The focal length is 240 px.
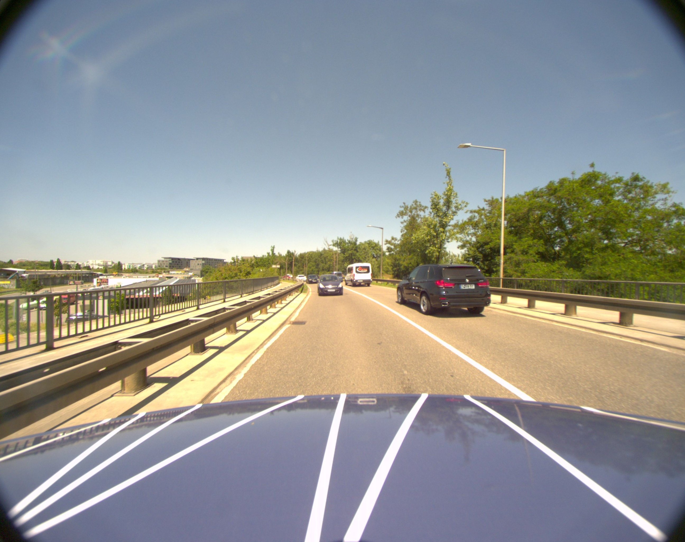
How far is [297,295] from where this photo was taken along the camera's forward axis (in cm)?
1625

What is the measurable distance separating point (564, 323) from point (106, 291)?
245 ft

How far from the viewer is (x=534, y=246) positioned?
567 inches

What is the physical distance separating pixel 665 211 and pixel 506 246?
9.28 metres

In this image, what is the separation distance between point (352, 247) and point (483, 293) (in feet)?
114

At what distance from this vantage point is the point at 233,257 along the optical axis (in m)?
62.5

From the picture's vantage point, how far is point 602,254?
14.0m

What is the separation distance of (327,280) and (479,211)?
1855 cm

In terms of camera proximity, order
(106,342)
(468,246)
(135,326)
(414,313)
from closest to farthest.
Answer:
1. (106,342)
2. (135,326)
3. (414,313)
4. (468,246)

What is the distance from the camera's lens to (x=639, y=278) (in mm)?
12301

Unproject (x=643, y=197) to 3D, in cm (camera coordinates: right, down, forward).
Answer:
(1765, -447, 1417)

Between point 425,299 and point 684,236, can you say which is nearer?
point 425,299

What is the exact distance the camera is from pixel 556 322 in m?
7.14

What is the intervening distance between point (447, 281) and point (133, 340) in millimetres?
8030

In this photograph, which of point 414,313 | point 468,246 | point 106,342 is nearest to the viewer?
point 106,342

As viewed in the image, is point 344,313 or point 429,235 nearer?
point 344,313

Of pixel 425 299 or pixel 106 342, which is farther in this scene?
pixel 425 299

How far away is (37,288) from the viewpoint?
219 feet

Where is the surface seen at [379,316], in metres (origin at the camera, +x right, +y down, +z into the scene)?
(1.32, 1.59, 8.99)

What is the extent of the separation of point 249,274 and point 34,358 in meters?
54.6

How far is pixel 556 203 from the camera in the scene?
1410 cm

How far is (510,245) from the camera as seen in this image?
15927 millimetres

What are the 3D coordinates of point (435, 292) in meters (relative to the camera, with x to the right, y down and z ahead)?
(2.81, 0.56, 7.39)
